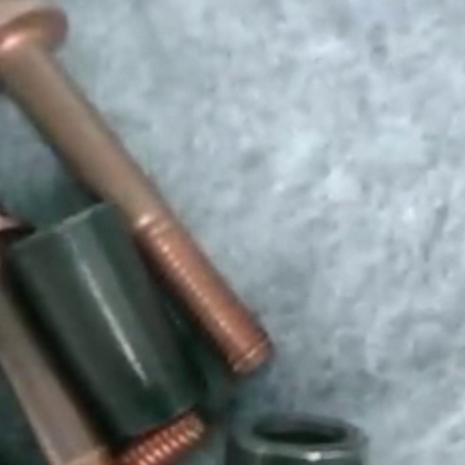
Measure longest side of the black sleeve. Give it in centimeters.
~3.3 cm
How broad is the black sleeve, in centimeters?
~1.6 cm
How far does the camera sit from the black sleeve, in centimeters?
~13.4 cm
